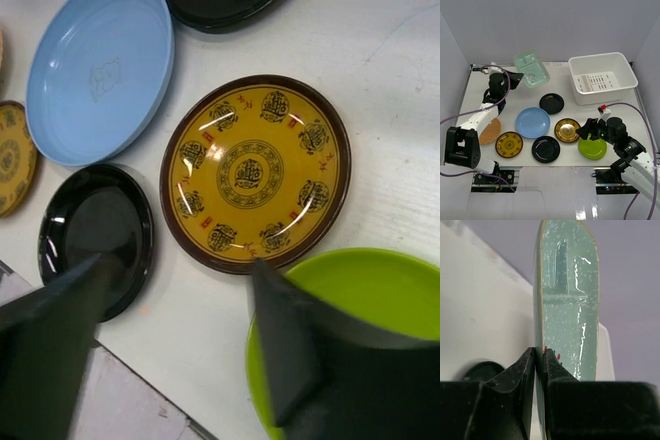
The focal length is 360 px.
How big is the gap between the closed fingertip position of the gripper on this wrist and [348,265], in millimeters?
132

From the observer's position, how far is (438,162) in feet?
0.758

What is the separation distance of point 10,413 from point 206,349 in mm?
227

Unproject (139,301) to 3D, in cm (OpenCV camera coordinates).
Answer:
(-7.3, 7.3, 31.9)

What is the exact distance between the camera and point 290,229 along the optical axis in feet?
0.861

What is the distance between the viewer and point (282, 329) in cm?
10.1

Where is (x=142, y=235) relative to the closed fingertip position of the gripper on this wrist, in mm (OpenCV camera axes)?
(-52, -5, 166)

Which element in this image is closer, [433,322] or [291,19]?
[433,322]

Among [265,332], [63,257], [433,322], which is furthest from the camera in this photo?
[63,257]

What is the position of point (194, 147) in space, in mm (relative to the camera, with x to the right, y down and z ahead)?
(-23, -62, 305)

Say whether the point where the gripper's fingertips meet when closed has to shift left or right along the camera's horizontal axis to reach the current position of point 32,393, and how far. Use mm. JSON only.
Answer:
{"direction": "left", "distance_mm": 26}

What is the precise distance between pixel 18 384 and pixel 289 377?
0.065 m

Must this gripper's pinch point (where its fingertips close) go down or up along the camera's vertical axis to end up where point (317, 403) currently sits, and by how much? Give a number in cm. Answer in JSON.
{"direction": "down", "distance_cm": 1.9}

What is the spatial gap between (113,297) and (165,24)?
0.260 m

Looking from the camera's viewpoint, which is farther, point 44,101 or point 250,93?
point 44,101

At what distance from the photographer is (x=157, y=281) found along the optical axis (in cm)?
31.4

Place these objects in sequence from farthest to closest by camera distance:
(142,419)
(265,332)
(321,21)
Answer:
1. (142,419)
2. (321,21)
3. (265,332)

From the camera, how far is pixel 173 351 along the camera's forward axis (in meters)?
0.297

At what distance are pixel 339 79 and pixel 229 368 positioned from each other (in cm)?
22.9

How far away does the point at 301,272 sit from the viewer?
243 millimetres

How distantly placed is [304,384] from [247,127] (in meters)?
0.236

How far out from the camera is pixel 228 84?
28.7cm

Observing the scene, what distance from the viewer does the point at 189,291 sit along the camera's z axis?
0.298 m

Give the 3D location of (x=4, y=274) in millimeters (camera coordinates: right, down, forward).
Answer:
(-262, 67, 416)

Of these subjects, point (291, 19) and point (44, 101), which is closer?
point (291, 19)

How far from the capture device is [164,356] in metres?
0.300

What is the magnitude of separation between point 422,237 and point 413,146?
0.192 ft
